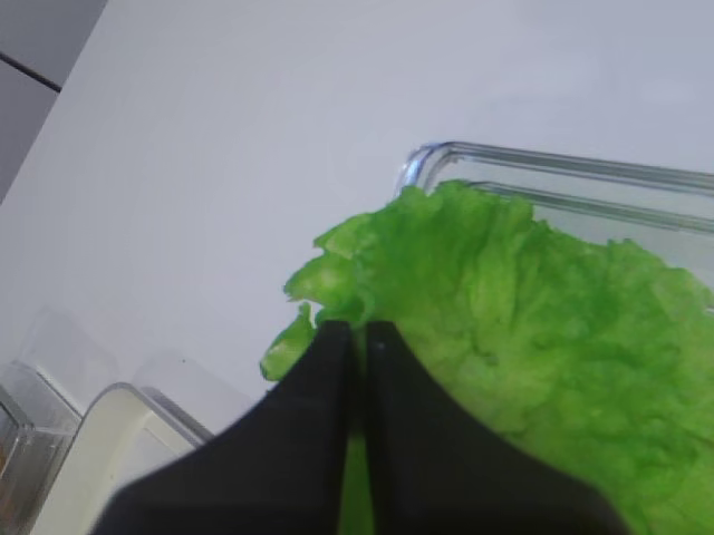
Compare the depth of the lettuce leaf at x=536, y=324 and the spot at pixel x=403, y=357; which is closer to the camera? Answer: the spot at pixel x=403, y=357
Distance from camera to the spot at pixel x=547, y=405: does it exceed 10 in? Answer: no
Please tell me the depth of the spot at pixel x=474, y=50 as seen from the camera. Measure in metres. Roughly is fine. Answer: 0.26 m
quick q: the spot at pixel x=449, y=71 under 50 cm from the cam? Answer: yes
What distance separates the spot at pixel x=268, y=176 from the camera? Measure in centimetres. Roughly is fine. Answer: 32 cm
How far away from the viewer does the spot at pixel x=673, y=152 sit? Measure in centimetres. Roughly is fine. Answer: 19 cm
